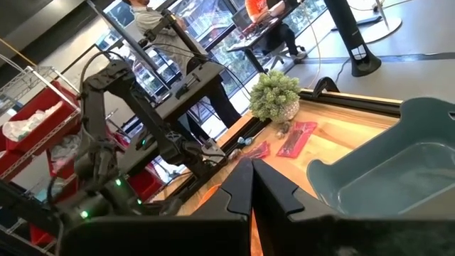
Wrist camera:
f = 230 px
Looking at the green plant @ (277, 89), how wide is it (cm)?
Best guess: 11.6cm.
